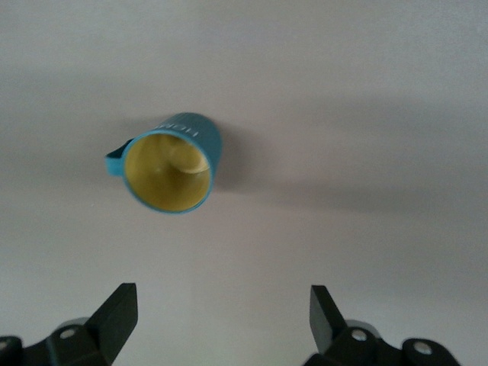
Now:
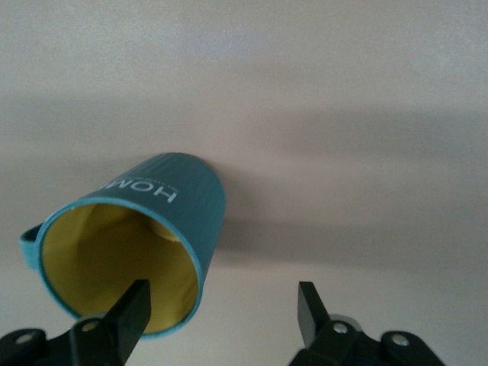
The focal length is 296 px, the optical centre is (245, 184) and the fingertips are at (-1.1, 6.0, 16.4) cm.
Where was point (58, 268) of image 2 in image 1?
[131, 175]
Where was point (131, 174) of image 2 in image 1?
[170, 122]
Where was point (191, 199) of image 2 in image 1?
[205, 136]
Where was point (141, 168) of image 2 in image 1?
[173, 119]
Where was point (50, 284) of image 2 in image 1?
[130, 184]
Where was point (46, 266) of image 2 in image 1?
[127, 173]
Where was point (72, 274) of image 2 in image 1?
[142, 179]
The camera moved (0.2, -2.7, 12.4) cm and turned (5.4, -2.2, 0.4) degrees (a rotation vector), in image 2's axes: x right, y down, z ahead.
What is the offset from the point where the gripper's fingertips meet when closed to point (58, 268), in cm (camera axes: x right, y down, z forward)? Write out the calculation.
In image 1: (131, 175)
Lens distortion: small
Without the rotation = (131, 175) rotated by (-5.4, 2.2, -0.4) degrees = (144, 204)
Shift in x = 144 - 58 = 86 px
Pixels from centre = 144 - 245 = -101 px
Depth = (focal length * move right - pixels from centre * move ahead) / shift = (296 * 0.2 - (-101) * 12.4) / 86 = (59.2 - (-1252.4)) / 86 = 1311.6 / 86 = 15.3 cm
Right of the camera ~ -9.9 cm
Down from the camera ~ 4.4 cm
From the fingertips = (right, down, depth) - fingertips = (-9.9, 4.4, 15.3) - (-1.1, 6.0, 16.4) = (-8.8, -1.6, -1.1) cm
Would closing now pinch that exact spot? no
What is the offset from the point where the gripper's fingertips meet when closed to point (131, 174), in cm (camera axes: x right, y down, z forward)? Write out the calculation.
In image 1: (170, 122)
Lens distortion: small
Without the rotation = (170, 122) rotated by (-5.4, 2.2, -0.4) degrees = (183, 152)
Shift in x = 183 - 131 = 52 px
Pixels from centre = 183 - 245 = -62 px
Depth = (focal length * move right - pixels from centre * move ahead) / shift = (296 * 0.2 - (-62) * 12.4) / 52 = (59.2 - (-768.8)) / 52 = 828 / 52 = 15.9 cm
Right of the camera = (x - centre x) * depth / focal length = (131 - 245) * 15.9 / 296 = -6.1 cm
Down from the camera = (y - centre y) * depth / focal length = (174 - 184) * 15.9 / 296 = -0.5 cm
From the fingertips = (right, down, depth) - fingertips = (-6.1, -0.5, 15.9) - (-1.1, 6.0, 16.4) = (-5.0, -6.5, -0.5) cm
Would closing now pinch that exact spot? no
